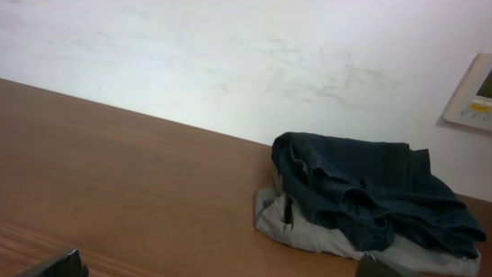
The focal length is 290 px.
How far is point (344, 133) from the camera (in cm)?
59.3
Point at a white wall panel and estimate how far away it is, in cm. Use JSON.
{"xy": [480, 103], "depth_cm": 51.6}
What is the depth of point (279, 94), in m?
0.580
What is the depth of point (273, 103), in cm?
58.9
